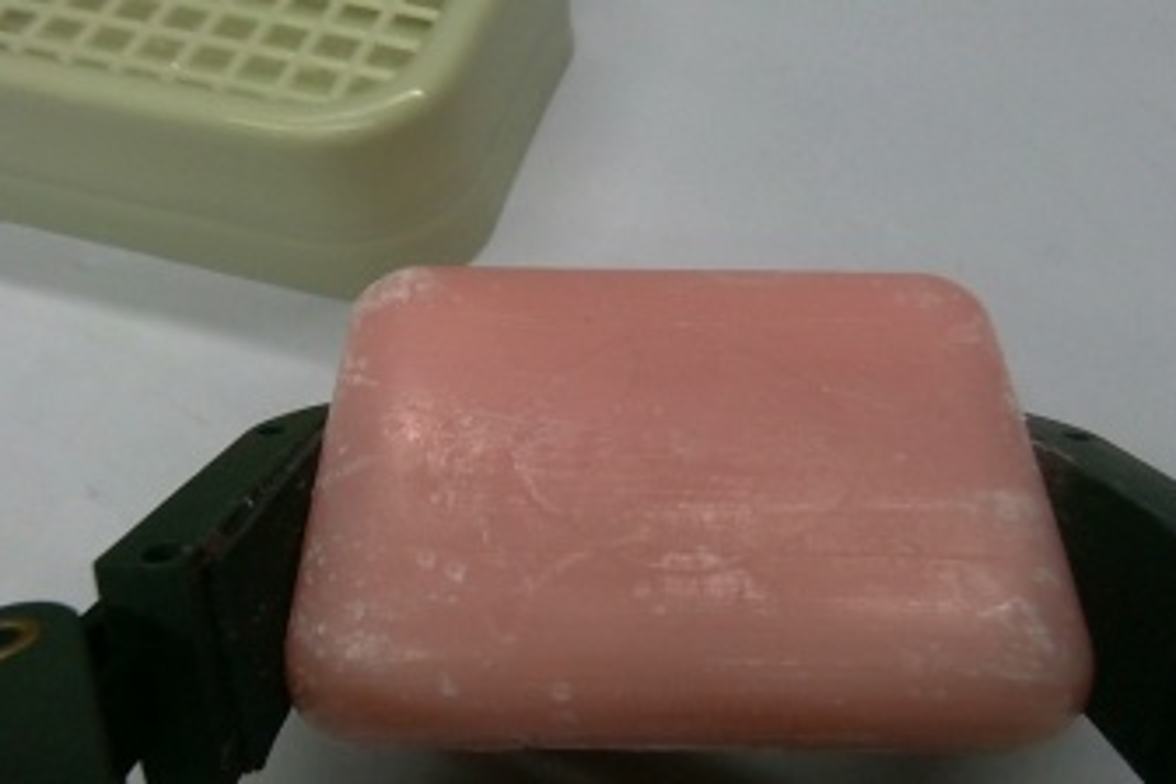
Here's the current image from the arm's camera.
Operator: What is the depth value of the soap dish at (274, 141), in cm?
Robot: 10.1 cm
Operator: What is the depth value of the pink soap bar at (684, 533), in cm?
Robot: 6.7 cm
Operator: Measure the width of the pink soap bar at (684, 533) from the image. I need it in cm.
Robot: 4.7 cm
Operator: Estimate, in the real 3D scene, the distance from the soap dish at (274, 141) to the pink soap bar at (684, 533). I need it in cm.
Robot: 7.7 cm
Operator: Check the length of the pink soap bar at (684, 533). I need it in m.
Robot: 0.068 m
